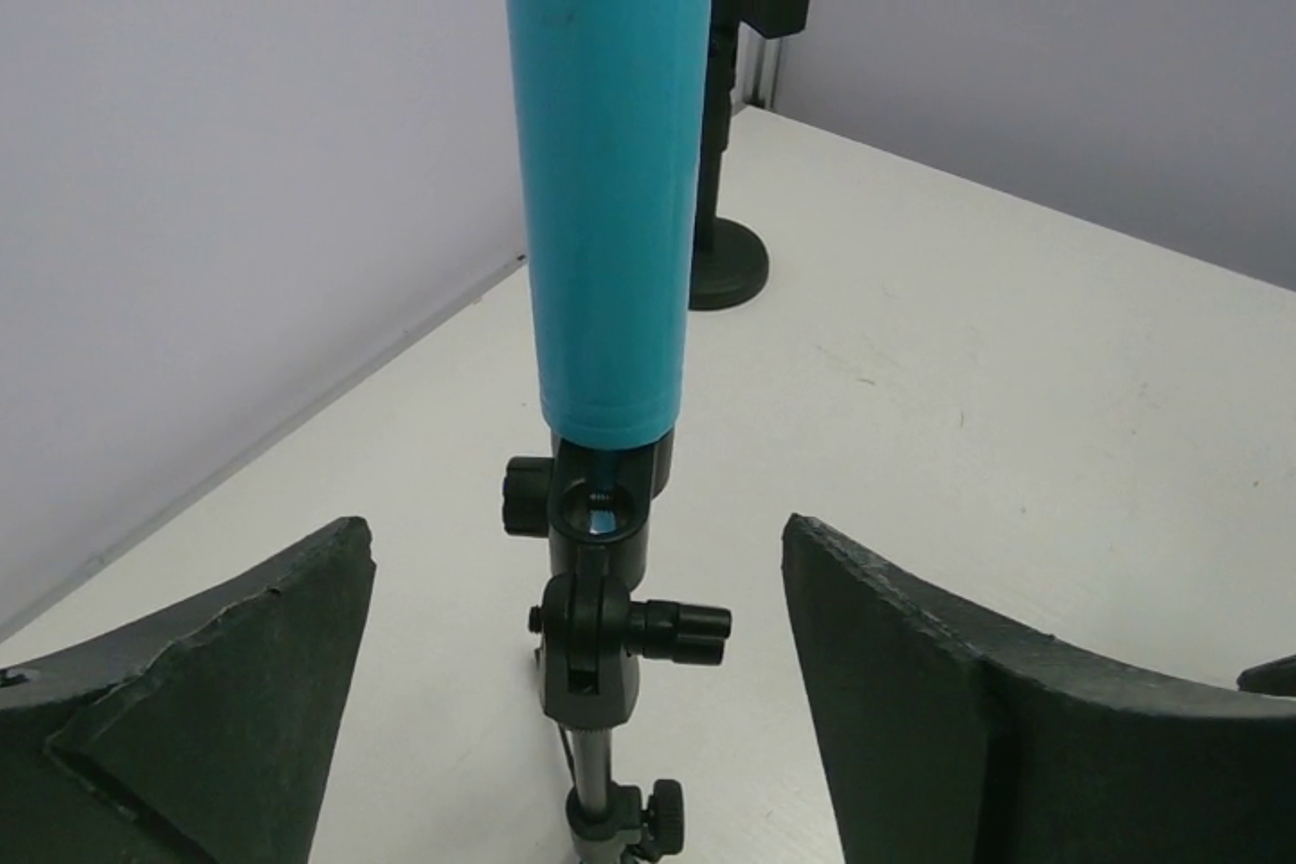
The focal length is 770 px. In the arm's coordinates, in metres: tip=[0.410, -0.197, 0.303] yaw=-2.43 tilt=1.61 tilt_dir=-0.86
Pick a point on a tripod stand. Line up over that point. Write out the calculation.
Tripod stand: at (594, 620)
Spot straight below the gripper: (583, 607)
Offset right in the image ≈ 0.003 m
Offset up in the image ≈ -0.001 m
Image right, in the arm's axes = (cos(yaw), sin(yaw)) = (cos(-2.43), sin(-2.43)) = (-0.757, -0.653)
Image up, in the arm's axes = (-sin(yaw), cos(yaw)) = (0.653, -0.757)
Move = offset right * image right + offset up * image up = 0.003 * (-0.757, -0.653) + (-0.001) * (0.653, -0.757) = (-0.003, -0.001) m
Target = tip + move = (0.410, -0.197) + (-0.003, -0.001) = (0.407, -0.198) m
Length of the move = sqrt((-0.003)^2 + (-0.001)^2) = 0.003 m
Lined up before the move (within 0.02 m)? 0.003 < 0.02, so yes
